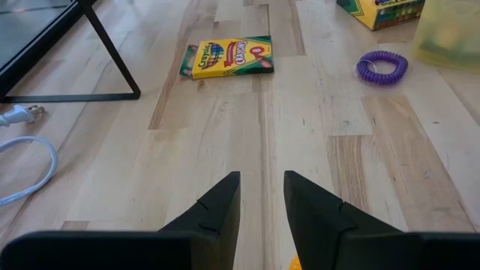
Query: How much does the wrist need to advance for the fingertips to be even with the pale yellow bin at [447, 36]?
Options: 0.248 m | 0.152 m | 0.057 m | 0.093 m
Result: 0.152 m
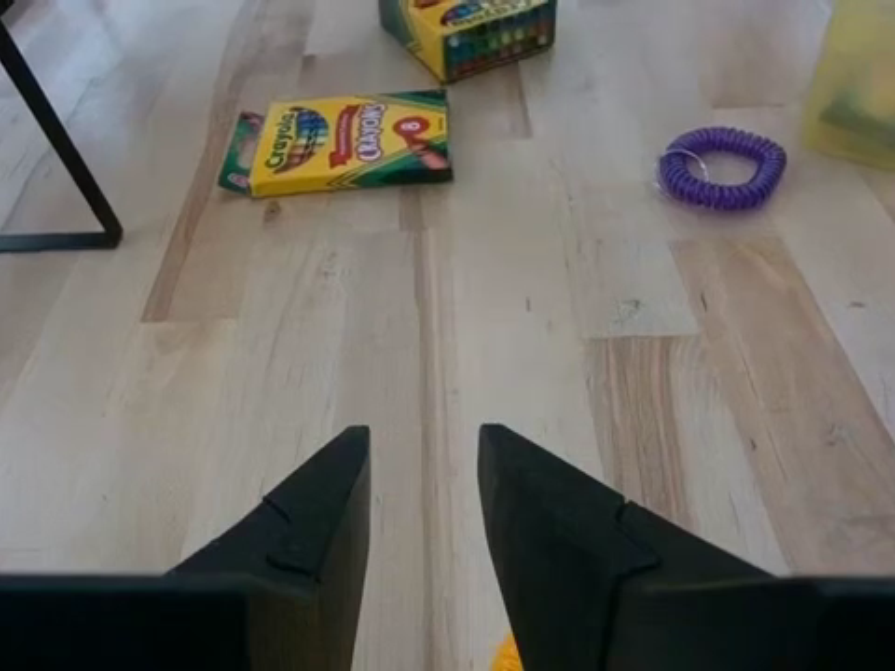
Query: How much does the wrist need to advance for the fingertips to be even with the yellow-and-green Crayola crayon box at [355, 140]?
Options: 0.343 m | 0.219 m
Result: 0.219 m
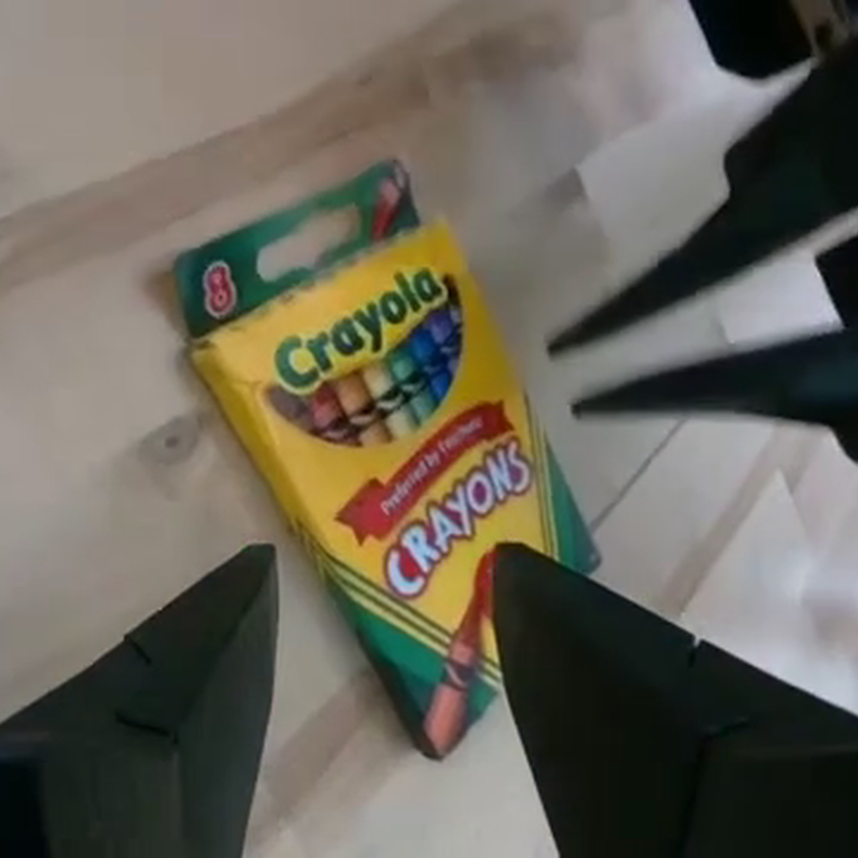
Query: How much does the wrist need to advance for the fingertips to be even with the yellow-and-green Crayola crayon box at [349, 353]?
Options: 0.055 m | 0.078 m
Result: 0.055 m
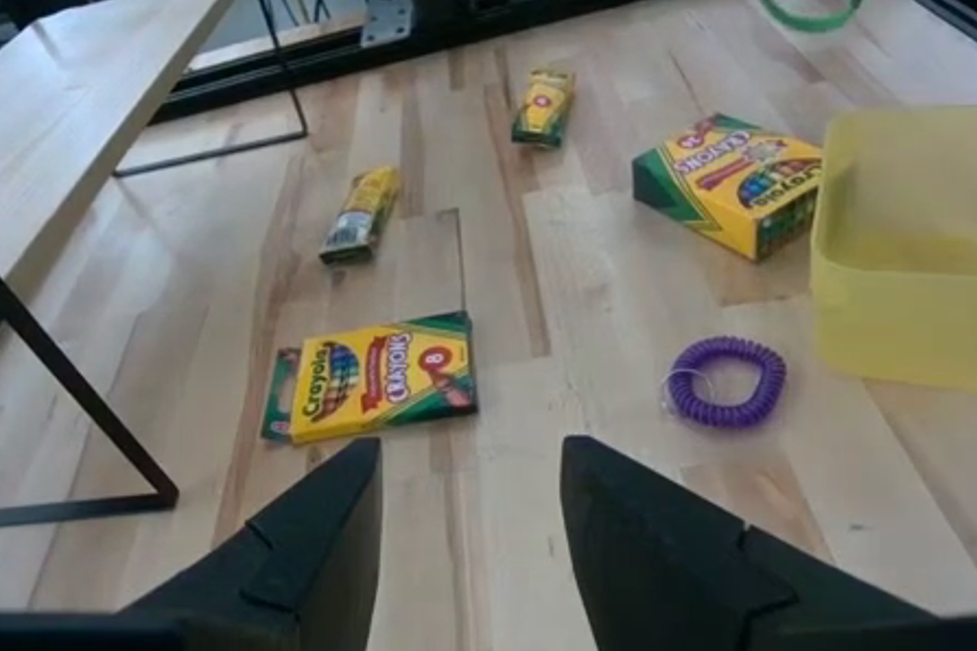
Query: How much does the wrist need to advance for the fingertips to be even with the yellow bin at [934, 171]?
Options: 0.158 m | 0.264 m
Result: 0.264 m
